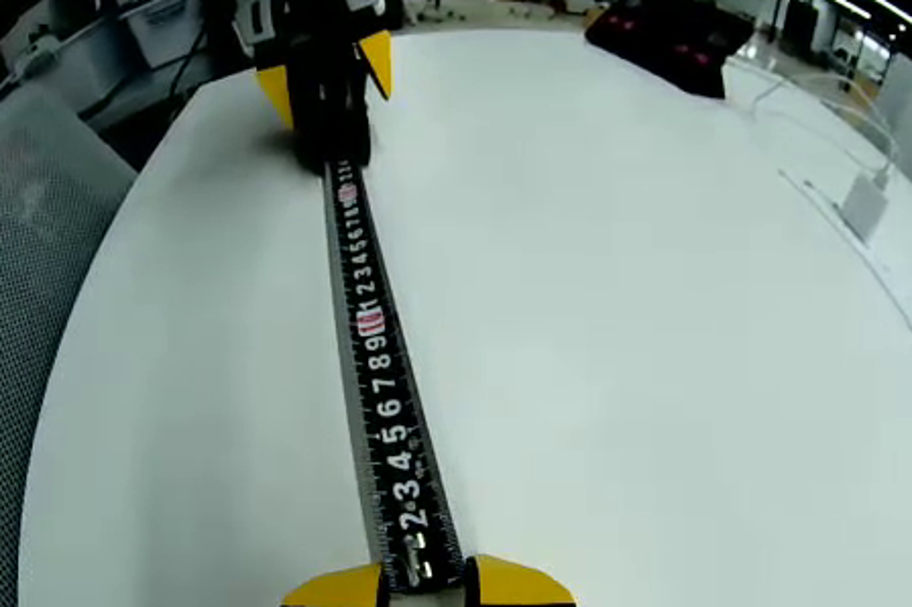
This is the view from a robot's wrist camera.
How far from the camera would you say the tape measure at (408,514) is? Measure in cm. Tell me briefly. Somewhere near 12.6 centimeters.
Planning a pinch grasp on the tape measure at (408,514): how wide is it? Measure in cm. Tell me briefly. The tape measure at (408,514): about 2.6 centimeters.
